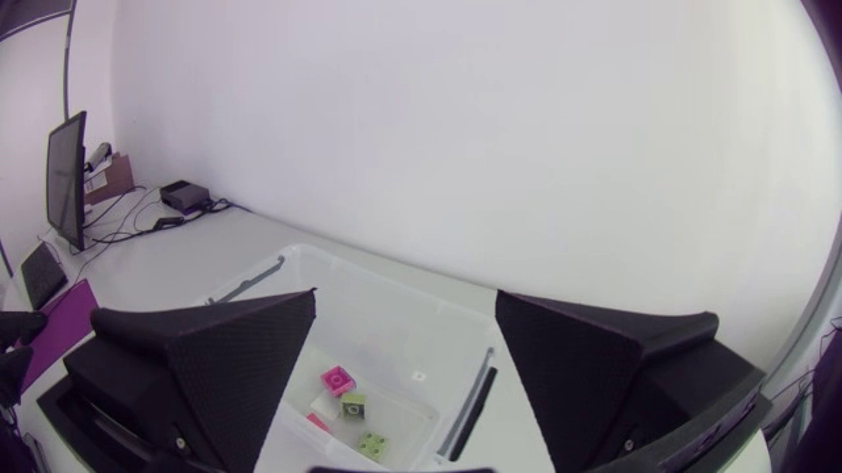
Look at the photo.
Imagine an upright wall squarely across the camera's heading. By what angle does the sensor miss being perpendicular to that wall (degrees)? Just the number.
61
